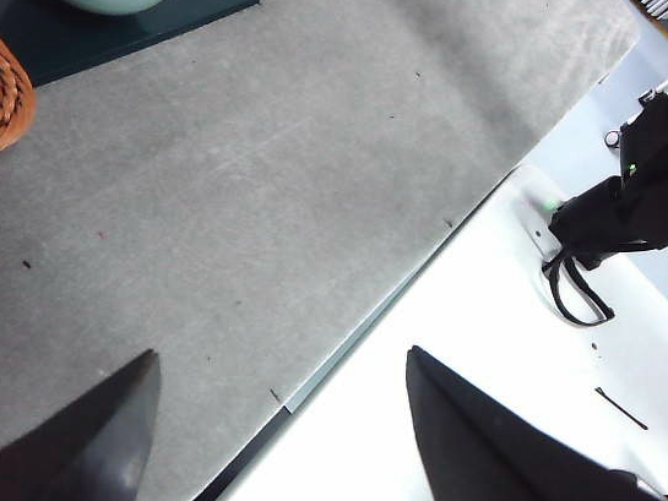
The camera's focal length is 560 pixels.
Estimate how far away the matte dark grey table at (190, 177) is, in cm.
37.6
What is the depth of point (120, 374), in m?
0.107
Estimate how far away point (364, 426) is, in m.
0.349
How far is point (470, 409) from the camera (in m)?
0.091
